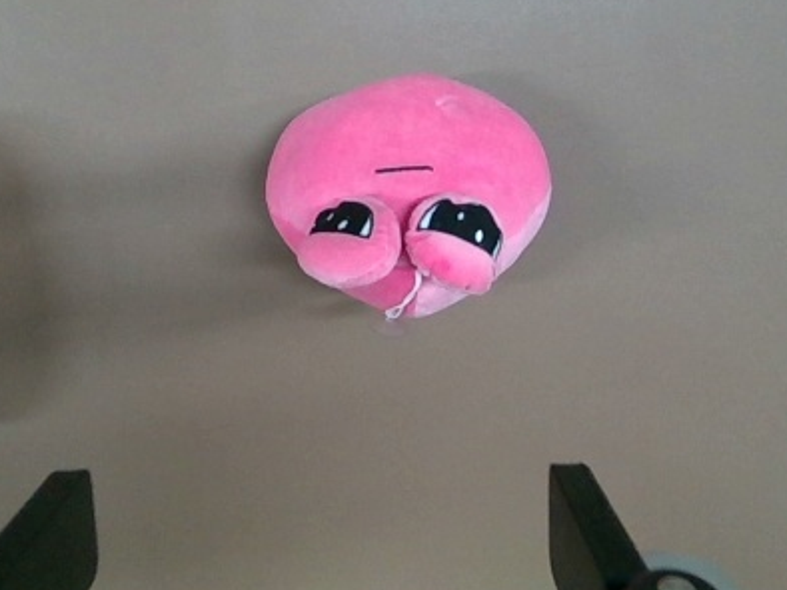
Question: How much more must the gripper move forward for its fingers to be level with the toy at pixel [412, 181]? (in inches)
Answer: Roughly 11.7 inches

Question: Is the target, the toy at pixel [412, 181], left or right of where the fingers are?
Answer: Right

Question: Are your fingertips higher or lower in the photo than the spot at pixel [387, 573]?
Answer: Higher

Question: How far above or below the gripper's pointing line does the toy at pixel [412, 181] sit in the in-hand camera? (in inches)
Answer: Up by 1.4 inches

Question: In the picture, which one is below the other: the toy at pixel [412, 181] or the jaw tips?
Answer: The jaw tips

